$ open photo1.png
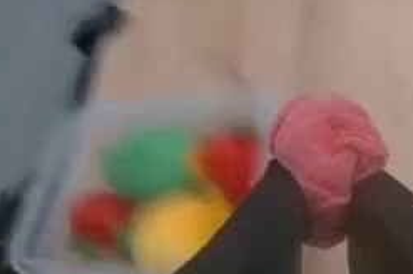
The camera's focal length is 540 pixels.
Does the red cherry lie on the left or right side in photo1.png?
left
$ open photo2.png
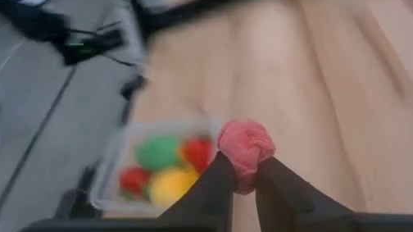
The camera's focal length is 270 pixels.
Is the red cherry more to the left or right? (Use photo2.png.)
left
